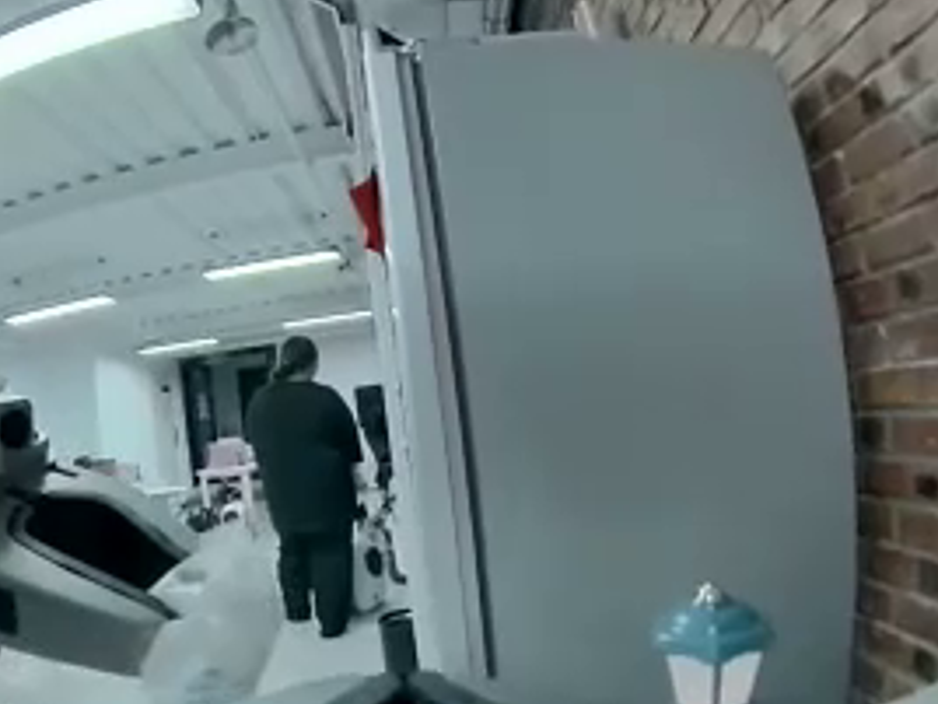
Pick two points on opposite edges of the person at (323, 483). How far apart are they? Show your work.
Physical size ≈ 42.5 cm
Edges: (267, 496), (356, 477)
Size in pixels = sqrt((356 - 267)^2 + (496 - 477)^2) = 91 px
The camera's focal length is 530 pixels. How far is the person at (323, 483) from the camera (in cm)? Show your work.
Distance from the camera = focal length * physical size / size in pixels = 530 * 42.5 / 91 = 247.5 cm
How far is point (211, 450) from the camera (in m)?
3.515
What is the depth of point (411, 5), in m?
1.591
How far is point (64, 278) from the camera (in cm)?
340.5
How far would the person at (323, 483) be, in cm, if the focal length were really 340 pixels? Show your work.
Distance from the camera = focal length * physical size / size in pixels = 340 * 42.5 / 91 = 158.8 cm
